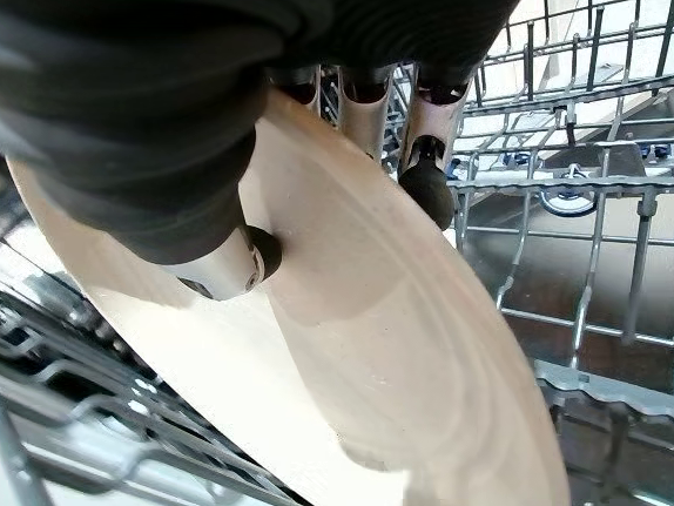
Question: Looking at this photo, what's the depth of point 386,442, in millimetres? Return JSON.
Answer: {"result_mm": 145}

Question: Looking at this photo, what's the depth of point 473,55, in millimetres? Return JSON.
Answer: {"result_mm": 87}

Question: Looking at this photo, what's the depth of point 337,148, in millimetres? Return JSON.
Answer: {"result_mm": 80}

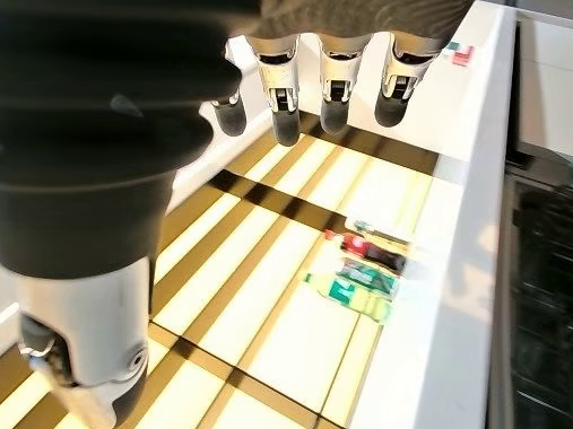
Question: Looking at this photo, what's the depth of point 126,40, in millimetres? Return JSON.
Answer: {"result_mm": 54}

Question: Looking at this photo, what's the depth of point 285,102, in millimetres? Return JSON.
Answer: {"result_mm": 177}

Question: Looking at this photo, what's the depth of point 78,343, in millimetres? Return JSON.
Answer: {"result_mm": 63}

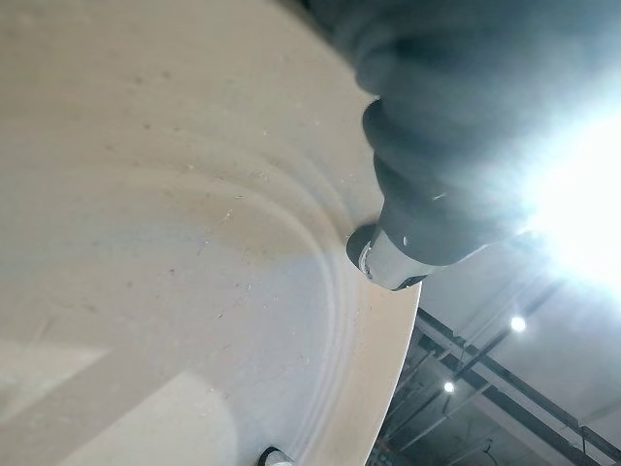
Question: Looking at this photo, what's the depth of point 588,48, in millimetres? Return JSON.
Answer: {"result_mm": 66}

Question: Looking at this photo, what's the depth of point 248,47, in millimetres? Return JSON.
Answer: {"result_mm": 118}

Question: Looking at this photo, what's the depth of point 103,167, in millimetres? Return JSON.
Answer: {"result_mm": 126}

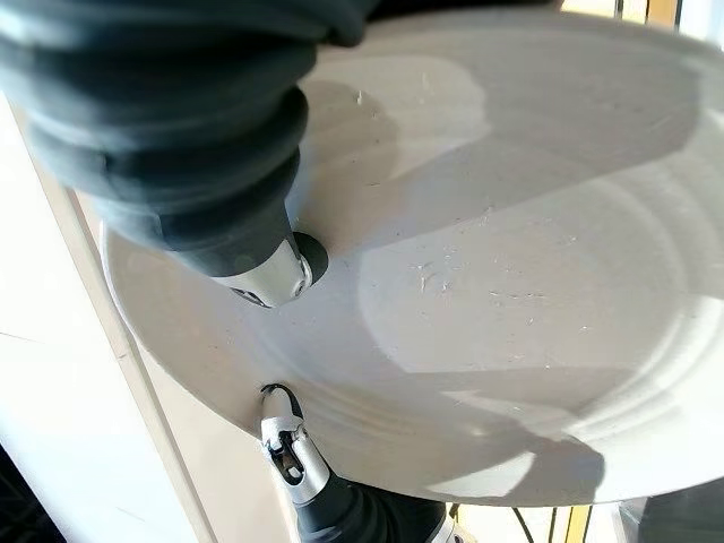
Question: Looking at this photo, what's the depth of point 355,287, in millimetres? Return JSON.
Answer: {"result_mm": 154}

Question: Looking at this photo, what's the depth of point 614,95, in millimetres? Return JSON.
Answer: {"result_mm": 78}

Question: Looking at this photo, what's the depth of point 488,82, in millimetres? Return JSON.
Answer: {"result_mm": 79}

